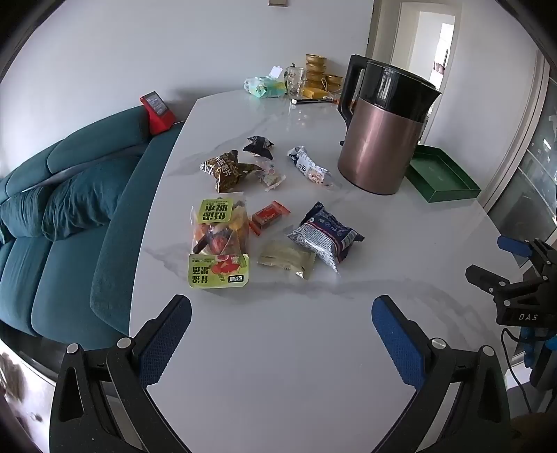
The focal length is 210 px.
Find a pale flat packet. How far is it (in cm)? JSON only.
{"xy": [287, 260], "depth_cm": 25.6}
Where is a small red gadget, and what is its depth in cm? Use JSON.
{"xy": [157, 113], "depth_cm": 70.0}
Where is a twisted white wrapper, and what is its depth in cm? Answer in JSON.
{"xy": [308, 167], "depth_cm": 37.9}
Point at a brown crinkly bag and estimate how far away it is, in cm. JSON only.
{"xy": [226, 171], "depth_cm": 32.6}
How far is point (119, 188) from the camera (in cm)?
68.4
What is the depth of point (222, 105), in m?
0.66
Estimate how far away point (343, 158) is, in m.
0.40
